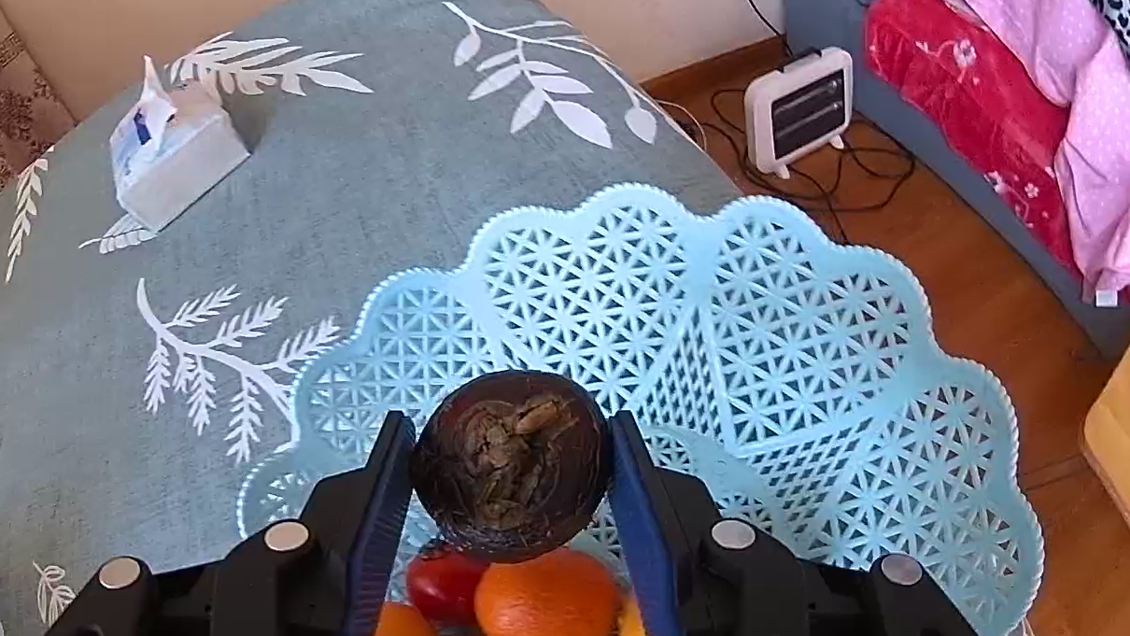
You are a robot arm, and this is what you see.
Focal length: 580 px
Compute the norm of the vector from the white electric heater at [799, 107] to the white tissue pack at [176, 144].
around 118.7 centimeters
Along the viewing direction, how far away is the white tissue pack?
around 32.9 centimeters
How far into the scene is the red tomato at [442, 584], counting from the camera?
around 15.1 centimeters
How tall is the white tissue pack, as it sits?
around 6.0 centimeters
